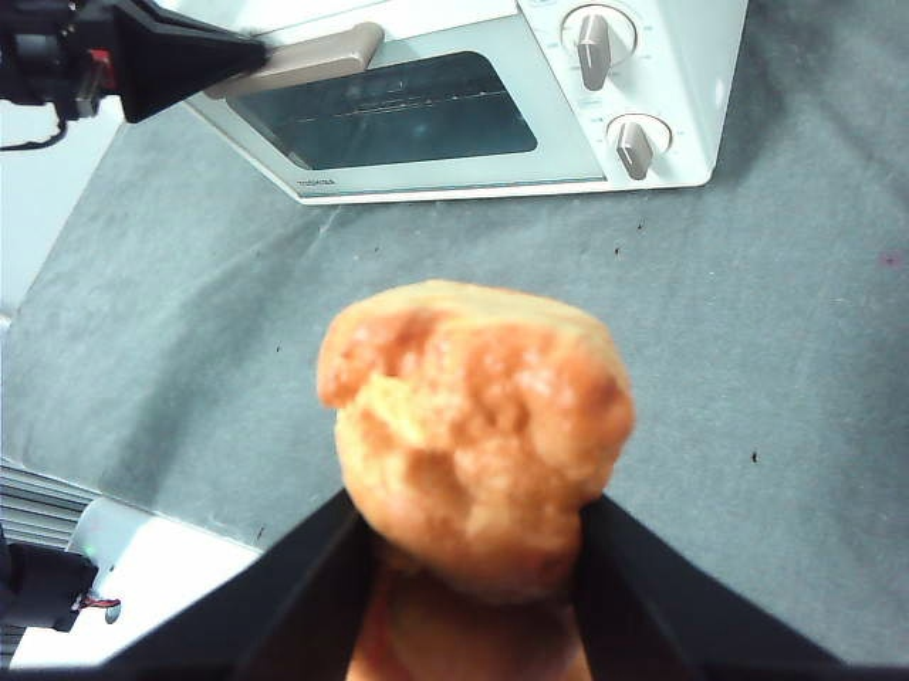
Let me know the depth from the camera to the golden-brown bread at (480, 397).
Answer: Approximately 8.9 centimeters
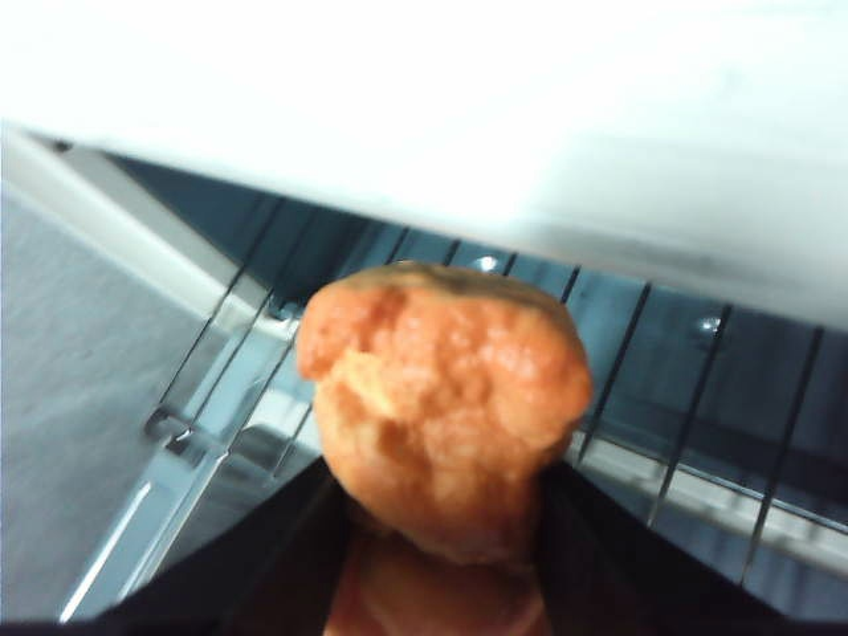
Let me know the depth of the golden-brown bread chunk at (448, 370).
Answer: Approximately 8.9 centimeters
